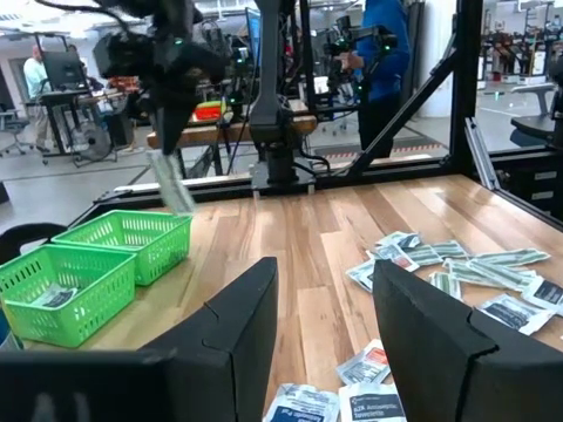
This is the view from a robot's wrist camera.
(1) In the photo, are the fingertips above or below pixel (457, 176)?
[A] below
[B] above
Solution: [A] below
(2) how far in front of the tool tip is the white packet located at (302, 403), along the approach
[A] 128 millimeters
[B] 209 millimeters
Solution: [A] 128 millimeters
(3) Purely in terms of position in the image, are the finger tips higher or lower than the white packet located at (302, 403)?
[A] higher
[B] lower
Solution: [A] higher
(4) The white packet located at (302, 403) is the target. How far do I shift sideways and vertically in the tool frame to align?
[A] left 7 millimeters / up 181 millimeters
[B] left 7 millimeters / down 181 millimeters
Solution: [B] left 7 millimeters / down 181 millimeters
